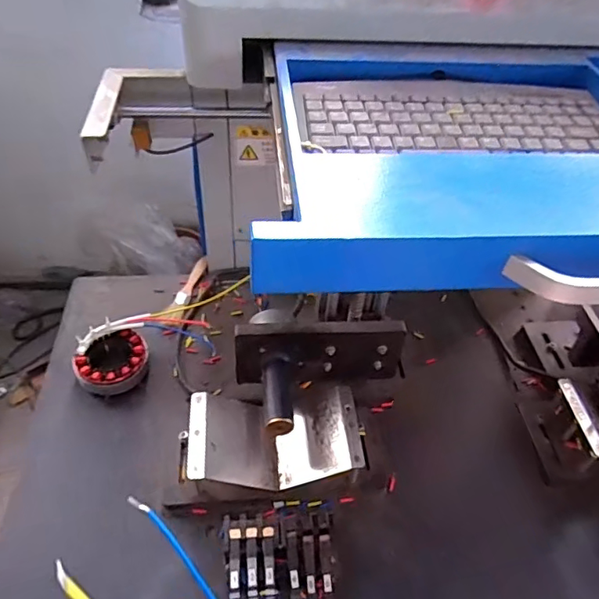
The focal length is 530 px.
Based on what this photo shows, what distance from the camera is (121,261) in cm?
152.6

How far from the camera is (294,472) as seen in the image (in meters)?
0.576

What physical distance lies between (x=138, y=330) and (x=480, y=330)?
18.79 inches

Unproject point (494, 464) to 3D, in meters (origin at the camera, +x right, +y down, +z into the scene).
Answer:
(0.225, 0.191, 0.618)

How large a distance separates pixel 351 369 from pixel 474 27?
39.1cm

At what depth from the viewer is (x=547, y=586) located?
54.4 centimetres

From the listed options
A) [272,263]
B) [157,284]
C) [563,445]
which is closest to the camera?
[272,263]

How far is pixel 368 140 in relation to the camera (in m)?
0.446

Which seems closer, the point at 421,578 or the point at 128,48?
the point at 421,578

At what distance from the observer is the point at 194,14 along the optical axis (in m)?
0.498

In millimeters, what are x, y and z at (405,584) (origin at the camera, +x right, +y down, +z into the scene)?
(105, 282, 532)

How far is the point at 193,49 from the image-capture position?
0.523 metres

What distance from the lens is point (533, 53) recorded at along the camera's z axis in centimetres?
53.7

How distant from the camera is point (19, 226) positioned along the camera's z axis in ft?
5.844

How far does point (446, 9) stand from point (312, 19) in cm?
13.3

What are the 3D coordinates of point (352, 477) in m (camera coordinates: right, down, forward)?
(0.058, 0.194, 0.585)

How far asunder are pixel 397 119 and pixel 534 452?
415mm

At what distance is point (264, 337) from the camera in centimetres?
58.9

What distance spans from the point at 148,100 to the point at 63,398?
36.1 centimetres

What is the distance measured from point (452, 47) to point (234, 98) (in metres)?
0.250

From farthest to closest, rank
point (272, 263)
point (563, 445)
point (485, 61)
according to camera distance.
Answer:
point (563, 445) → point (485, 61) → point (272, 263)

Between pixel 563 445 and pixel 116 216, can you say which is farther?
pixel 116 216

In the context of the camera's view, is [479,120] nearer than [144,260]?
Yes
